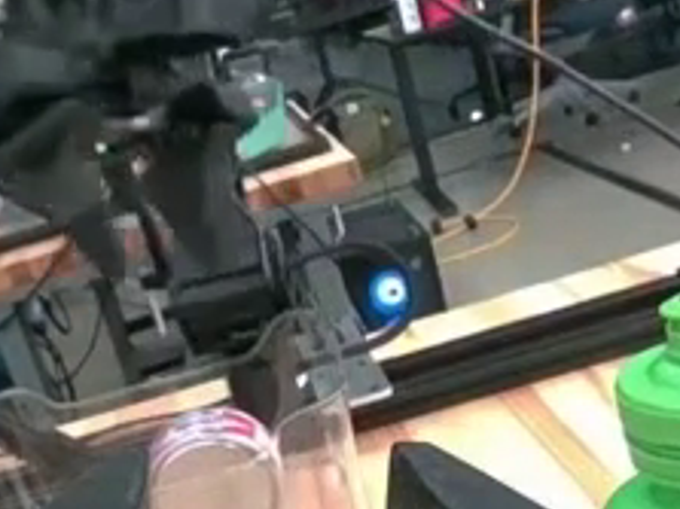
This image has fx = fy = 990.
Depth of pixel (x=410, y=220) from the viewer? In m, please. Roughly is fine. 2.50 meters or so.
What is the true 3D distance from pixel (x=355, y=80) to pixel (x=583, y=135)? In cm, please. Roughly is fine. My estimate is 102 centimeters.
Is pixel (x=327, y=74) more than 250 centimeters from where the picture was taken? Yep
